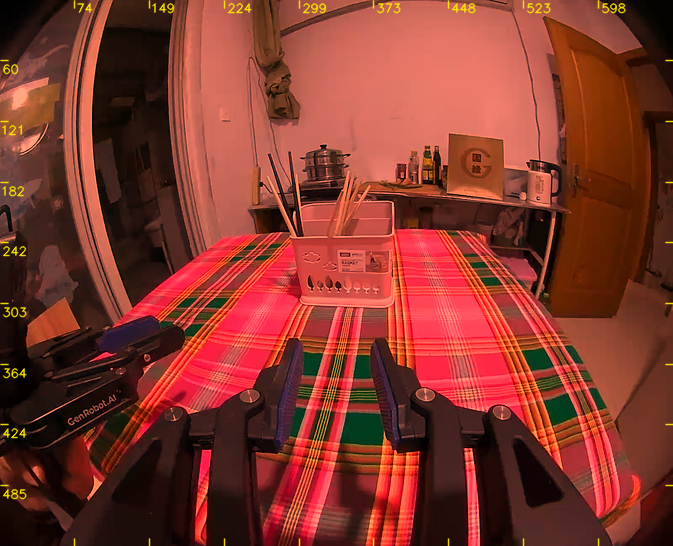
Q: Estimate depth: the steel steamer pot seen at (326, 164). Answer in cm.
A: 139.3 cm.
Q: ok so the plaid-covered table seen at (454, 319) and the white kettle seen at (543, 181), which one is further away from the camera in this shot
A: The white kettle.
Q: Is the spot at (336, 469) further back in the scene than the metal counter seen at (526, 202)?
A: No.
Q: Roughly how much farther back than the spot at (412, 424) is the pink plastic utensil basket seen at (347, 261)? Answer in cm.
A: 29.0 cm.
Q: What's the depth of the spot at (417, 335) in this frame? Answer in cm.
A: 31.0 cm.
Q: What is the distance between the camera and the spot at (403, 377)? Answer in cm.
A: 8.8 cm.
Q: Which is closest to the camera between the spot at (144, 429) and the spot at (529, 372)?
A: The spot at (144, 429).
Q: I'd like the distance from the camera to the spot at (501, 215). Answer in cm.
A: 126.1 cm.
